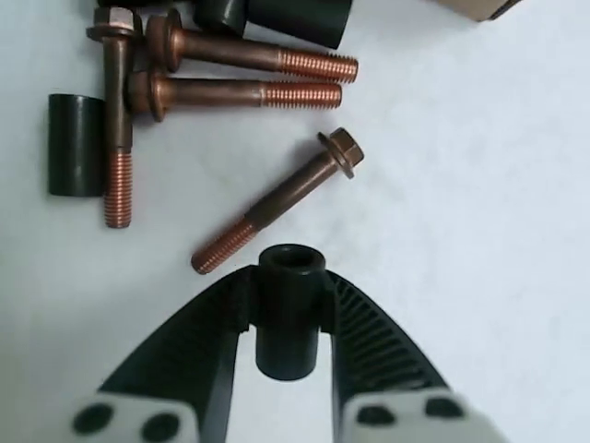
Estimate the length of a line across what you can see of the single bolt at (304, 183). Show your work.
Actual span: about 6.9 cm
Edges: (225, 260), (352, 138)
Span in the image = sqrt((352 - 225)^2 + (260 - 138)^2) = 176 px
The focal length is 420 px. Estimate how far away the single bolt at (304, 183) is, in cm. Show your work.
Distance from the camera = focal length * actual span / span in the image = 420 * 6.9 / 176 = 16.5 cm
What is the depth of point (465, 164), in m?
0.17
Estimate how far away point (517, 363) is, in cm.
18.3
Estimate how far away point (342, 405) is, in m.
0.08
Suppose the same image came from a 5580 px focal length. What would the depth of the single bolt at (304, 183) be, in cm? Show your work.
Distance from the camera = focal length * actual span / span in the image = 5580 * 6.9 / 176 = 218.8 cm
